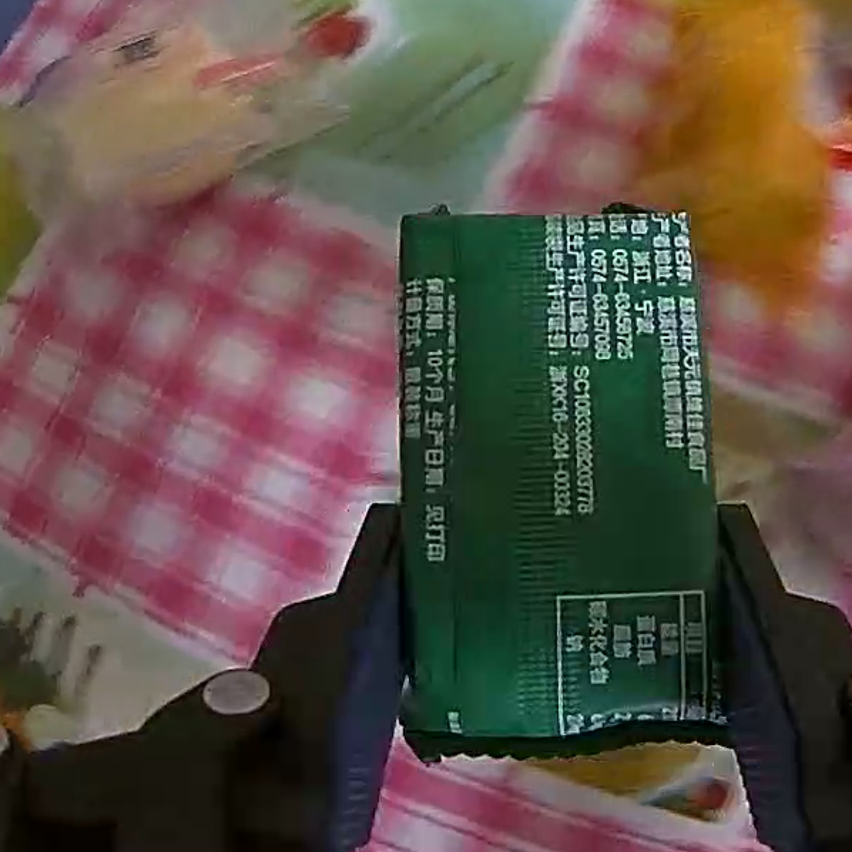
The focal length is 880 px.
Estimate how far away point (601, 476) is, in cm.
10.9
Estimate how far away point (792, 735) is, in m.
0.074
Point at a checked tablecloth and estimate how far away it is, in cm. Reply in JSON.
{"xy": [154, 354], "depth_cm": 23.1}
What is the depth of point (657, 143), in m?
0.233
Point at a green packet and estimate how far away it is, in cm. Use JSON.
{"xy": [554, 468], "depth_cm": 10.9}
